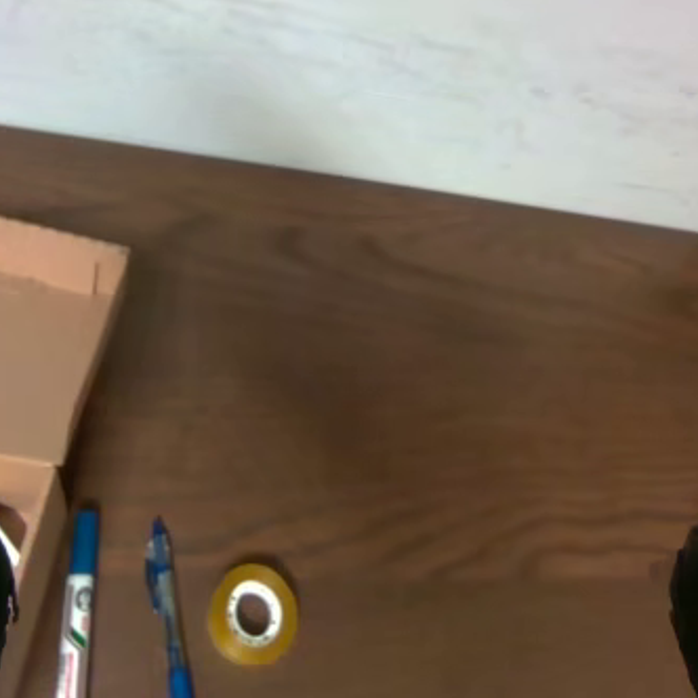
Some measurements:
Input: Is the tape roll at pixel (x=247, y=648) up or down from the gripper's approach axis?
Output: Move the gripper down.
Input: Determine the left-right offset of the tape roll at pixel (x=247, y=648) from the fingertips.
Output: Estimate: 5.5 centimeters to the left.
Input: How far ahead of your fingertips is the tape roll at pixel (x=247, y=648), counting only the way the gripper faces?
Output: About 22.1 centimeters along the axis.
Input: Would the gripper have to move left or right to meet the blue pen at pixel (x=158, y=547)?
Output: Easy: left.
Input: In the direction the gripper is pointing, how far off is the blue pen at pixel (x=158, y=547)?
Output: 26.2 centimeters.
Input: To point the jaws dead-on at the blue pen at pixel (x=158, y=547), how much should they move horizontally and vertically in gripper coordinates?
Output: Move 11.4 centimeters to the left and 23.1 centimeters down.
